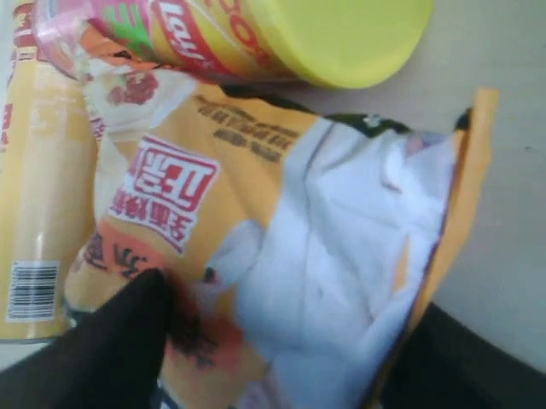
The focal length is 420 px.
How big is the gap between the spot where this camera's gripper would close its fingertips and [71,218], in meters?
0.20

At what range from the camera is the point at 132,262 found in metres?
0.11

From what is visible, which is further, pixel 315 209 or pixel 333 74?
pixel 333 74

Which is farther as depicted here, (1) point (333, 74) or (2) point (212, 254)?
(1) point (333, 74)

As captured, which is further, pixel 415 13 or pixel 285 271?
pixel 415 13

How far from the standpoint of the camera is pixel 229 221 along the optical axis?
8.5 centimetres

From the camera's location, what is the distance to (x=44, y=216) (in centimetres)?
27.0

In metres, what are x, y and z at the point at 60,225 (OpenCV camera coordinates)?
(-0.136, 0.025, 0.274)

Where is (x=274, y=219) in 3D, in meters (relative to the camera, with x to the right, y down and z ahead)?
(0.000, 0.006, 0.079)

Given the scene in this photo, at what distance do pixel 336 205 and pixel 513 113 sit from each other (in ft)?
0.20

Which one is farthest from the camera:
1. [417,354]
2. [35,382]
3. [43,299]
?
[43,299]

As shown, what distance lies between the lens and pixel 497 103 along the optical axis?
0.346ft

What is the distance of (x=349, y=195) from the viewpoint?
0.07 metres

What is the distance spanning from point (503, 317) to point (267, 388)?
57 millimetres

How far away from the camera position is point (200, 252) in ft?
0.30

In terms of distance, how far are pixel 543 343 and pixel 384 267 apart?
0.158ft

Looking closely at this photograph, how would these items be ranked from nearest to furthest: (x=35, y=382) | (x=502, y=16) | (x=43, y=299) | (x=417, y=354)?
(x=35, y=382)
(x=417, y=354)
(x=502, y=16)
(x=43, y=299)

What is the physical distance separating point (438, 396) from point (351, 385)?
15 mm

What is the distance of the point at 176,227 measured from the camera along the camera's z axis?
0.10 metres

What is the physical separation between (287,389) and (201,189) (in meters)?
0.04

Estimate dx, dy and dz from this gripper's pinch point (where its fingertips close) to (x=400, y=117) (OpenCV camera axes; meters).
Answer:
(0.039, -0.053, 0.005)

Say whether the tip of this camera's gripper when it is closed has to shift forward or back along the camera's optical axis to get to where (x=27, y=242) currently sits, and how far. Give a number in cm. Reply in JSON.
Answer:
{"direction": "forward", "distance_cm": 14.6}

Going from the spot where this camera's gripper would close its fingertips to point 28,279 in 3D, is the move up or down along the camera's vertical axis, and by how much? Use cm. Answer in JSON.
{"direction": "down", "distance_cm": 2.5}

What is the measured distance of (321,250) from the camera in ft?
0.25

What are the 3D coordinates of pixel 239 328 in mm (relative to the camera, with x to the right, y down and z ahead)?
(-7, 29, 87)

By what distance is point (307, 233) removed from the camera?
0.08 metres

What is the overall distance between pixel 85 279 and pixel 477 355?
0.11m
